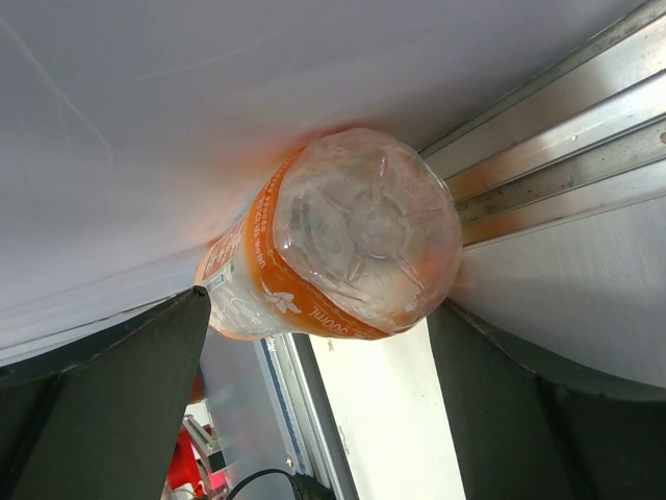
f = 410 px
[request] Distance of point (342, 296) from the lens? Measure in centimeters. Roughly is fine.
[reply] 11 centimeters
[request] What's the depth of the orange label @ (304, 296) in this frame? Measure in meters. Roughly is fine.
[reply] 0.11 meters
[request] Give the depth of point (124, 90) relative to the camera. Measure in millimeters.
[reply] 68 millimeters
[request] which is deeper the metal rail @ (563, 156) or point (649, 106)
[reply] the metal rail @ (563, 156)
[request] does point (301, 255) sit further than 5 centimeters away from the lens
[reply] yep
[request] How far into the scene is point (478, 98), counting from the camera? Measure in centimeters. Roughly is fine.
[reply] 14 centimeters
